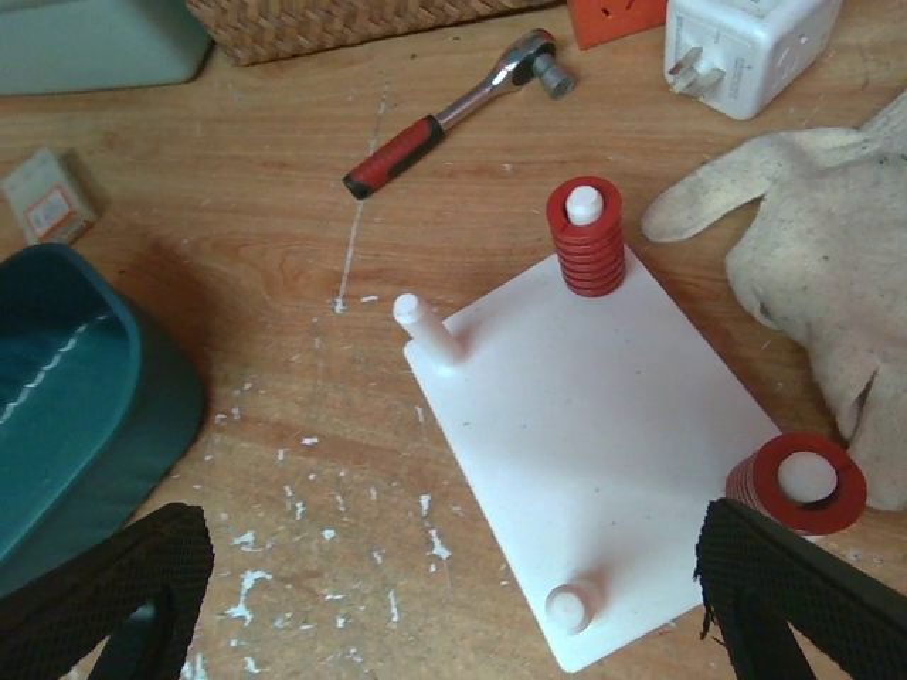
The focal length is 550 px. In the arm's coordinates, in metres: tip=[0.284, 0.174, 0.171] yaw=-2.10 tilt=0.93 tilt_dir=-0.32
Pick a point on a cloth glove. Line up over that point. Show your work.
Cloth glove: pixel (817, 268)
Going straight down, the gripper lands at: (558, 561)
Gap right in the image ≈ 0.112 m
Gap up in the image ≈ 0.105 m
Image right, in the arm's axes = (cos(yaw), sin(yaw)) = (cos(-2.10), sin(-2.10)) = (-0.505, -0.863)
Image up, in the arm's axes = (-sin(yaw), cos(yaw)) = (0.863, -0.505)
Move = gap right × image right + gap up × image up = 0.112 × (-0.505, -0.863) + 0.105 × (0.863, -0.505) = (0.034, -0.150) m
Goal = tip + move = (0.284, 0.174) + (0.034, -0.150) = (0.318, 0.024) m
Distance to move = √(0.034² + (-0.150)²) = 0.154 m
Lined up to begin with (within 0.02 m)? 0.154 ≥ 0.02, so no
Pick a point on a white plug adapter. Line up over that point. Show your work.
White plug adapter: pixel (734, 53)
Going straight down, the gripper lands at: (558, 561)
Gap right in the image ≈ 0.104 m
Gap up in the image ≈ 0.216 m
Image right, in the arm's axes = (cos(yaw), sin(yaw)) = (cos(-2.10), sin(-2.10)) = (-0.505, -0.863)
Image up, in the arm's axes = (-sin(yaw), cos(yaw)) = (0.863, -0.505)
Move = gap right × image right + gap up × image up = 0.104 × (-0.505, -0.863) + 0.216 × (0.863, -0.505) = (0.134, -0.199) m
Goal = tip + move = (0.284, 0.174) + (0.134, -0.199) = (0.418, -0.025) m
Distance to move = √(0.134² + (-0.199)²) = 0.240 m
Lined up to begin with (within 0.02 m)? 0.240 ≥ 0.02, so no
